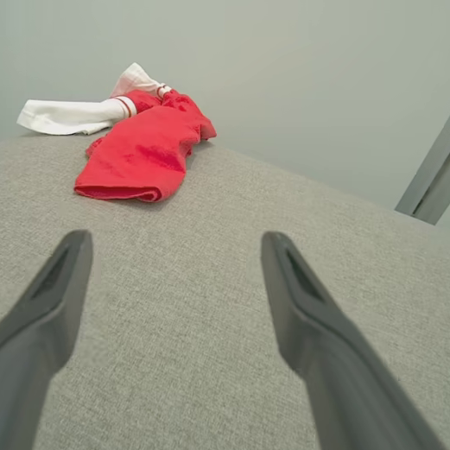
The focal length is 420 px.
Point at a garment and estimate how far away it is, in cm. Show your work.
Pixel: (134, 169)
Opposite edges: (111, 129), (182, 180)
Size in pixels = sqrt((182 - 111)^2 + (180 - 129)^2) = 87 px
True size: about 8.2 cm
Distance = focal length * true size / size in pixels = 420 * 8.2 / 87 = 39.6 cm
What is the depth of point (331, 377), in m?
0.070
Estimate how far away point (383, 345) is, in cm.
27.9
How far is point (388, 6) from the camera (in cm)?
64.0
